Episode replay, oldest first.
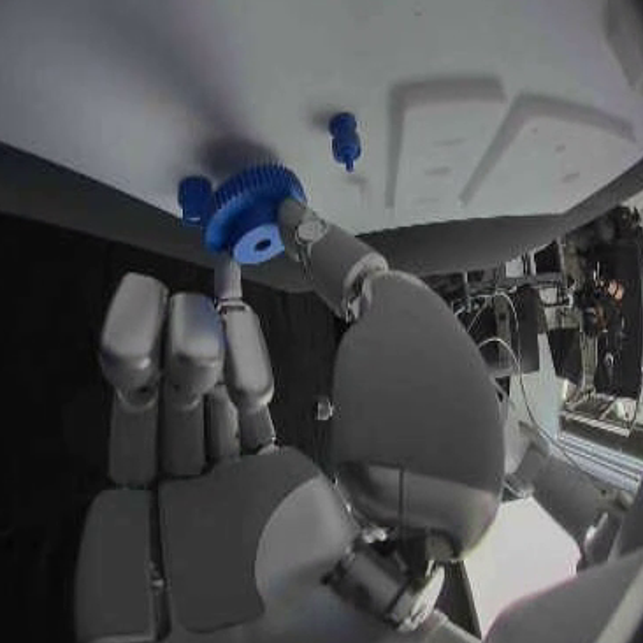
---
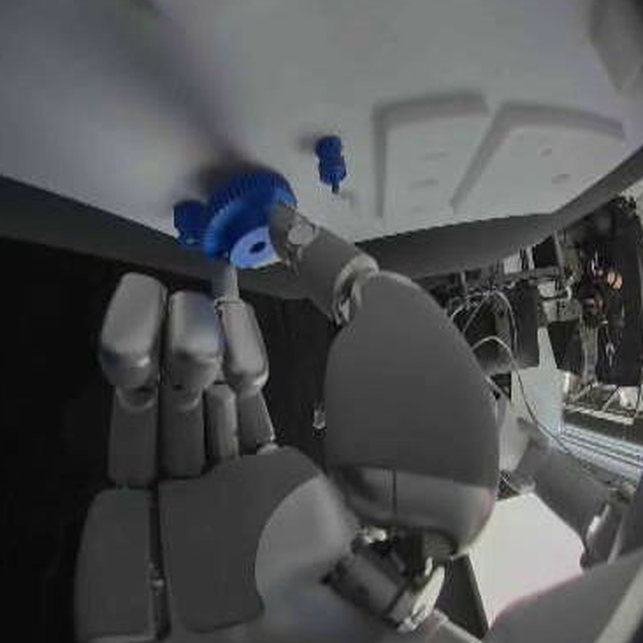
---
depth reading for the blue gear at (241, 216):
12.0 cm
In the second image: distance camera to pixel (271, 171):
12.1 cm
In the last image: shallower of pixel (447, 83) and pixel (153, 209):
Pixel (447, 83)
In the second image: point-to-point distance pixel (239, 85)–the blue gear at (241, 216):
6.1 cm
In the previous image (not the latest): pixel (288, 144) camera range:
11.3 cm
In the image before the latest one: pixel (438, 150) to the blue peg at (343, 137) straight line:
5.9 cm
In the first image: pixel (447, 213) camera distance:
21.3 cm
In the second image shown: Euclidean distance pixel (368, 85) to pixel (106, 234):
20.3 cm
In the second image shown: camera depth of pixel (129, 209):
11.2 cm
